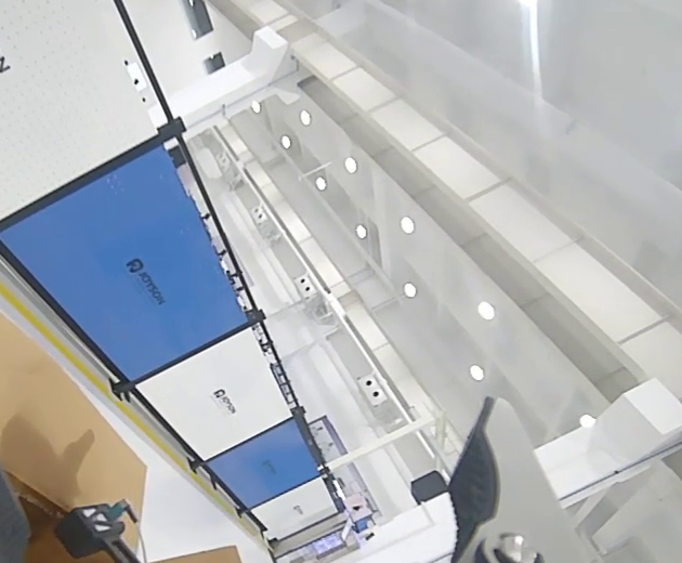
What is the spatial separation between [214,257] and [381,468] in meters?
5.479

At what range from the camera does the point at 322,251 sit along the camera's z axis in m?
8.729

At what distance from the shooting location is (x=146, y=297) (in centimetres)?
294.3

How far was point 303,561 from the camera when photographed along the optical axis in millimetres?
6316

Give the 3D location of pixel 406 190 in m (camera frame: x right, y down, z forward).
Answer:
(0.834, -1.196, 7.657)

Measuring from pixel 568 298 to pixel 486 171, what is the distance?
1.883 meters

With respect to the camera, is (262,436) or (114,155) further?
(262,436)

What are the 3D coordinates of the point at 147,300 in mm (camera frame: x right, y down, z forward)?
(-1125, 92, 2958)

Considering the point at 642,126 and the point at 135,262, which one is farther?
the point at 642,126

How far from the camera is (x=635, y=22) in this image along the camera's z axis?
17.247 feet

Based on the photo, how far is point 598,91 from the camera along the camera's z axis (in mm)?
5799

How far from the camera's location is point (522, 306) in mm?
6725

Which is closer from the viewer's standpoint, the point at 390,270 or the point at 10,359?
the point at 10,359

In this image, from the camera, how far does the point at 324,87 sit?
8.453 metres

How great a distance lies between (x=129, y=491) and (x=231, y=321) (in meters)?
2.906

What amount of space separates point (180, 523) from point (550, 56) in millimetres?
5676

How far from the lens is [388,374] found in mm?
8314

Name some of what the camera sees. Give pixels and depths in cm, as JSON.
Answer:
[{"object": "box", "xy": [33, 409], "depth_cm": 40.4}]
